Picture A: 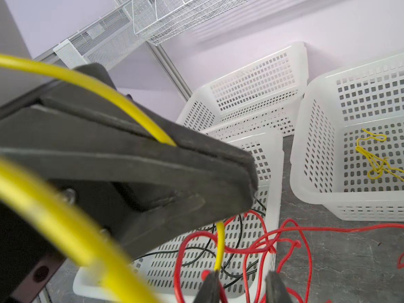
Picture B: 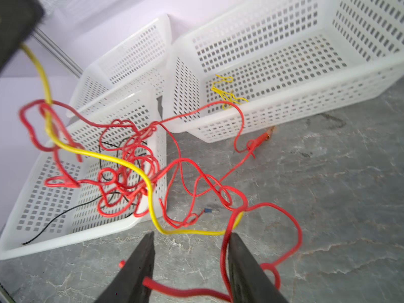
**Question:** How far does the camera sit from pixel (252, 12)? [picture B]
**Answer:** 34.5 cm

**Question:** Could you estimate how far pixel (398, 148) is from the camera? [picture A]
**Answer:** 31.6 cm

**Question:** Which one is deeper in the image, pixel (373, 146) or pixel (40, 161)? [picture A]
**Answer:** pixel (373, 146)

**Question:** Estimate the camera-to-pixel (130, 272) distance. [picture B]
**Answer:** 6.5 cm

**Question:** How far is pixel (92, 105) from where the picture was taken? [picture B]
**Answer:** 41.7 cm

